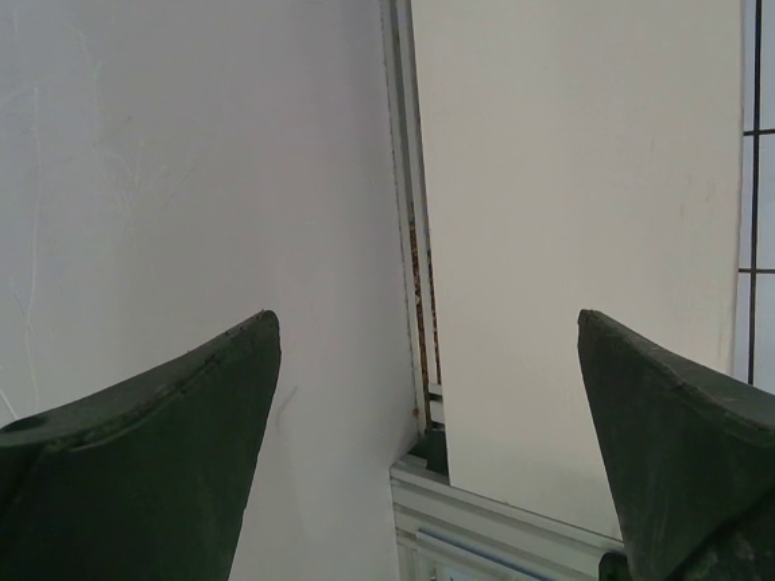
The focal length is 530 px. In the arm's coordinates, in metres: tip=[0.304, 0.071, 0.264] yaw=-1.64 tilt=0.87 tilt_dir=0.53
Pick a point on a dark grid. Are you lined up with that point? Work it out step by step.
Dark grid: at (756, 132)
Where the gripper would land if lowered straight down: (638, 224)
Gap right in the picture ≈ 0.064 m
Gap up in the picture ≈ 0.059 m
Picture right, in the arm's axes = (cos(yaw), sin(yaw)) = (cos(-1.64), sin(-1.64)) = (-0.069, -0.998)
Picture up, in the arm's axes = (-sin(yaw), cos(yaw)) = (0.998, -0.069)
Move = gap right × picture right + gap up × picture up = 0.064 × (-0.069, -0.998) + 0.059 × (0.998, -0.069) = (0.054, -0.068) m
New position = tip + move = (0.304, 0.071) + (0.054, -0.068) = (0.358, 0.003) m
Distance to move = √(0.054² + (-0.068)²) = 0.087 m
Lined up (within 0.02 m)? 0.087 ≥ 0.02, so no
